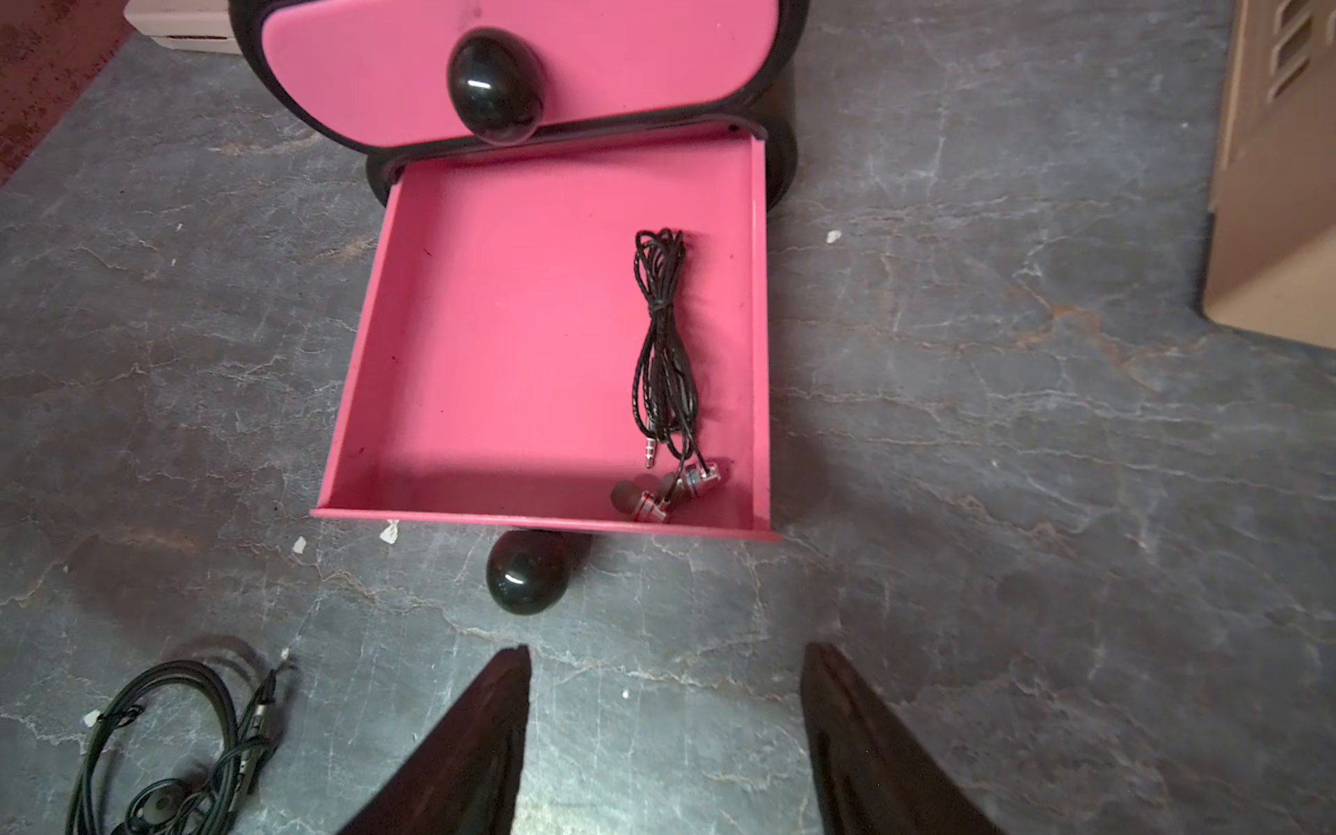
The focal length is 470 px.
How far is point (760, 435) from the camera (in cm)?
15.5
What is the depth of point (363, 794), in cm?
18.1
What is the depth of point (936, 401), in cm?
18.5
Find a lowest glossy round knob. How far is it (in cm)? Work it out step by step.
Position in the image: (494, 76)
Opposite edges: (448, 86), (545, 86)
Size in pixels = 545 − 448 = 97 px
Actual size ≈ 3.0 cm
Depth = focal length × actual size ÷ size in pixels = 470 × 3.0 ÷ 97 = 14.5 cm
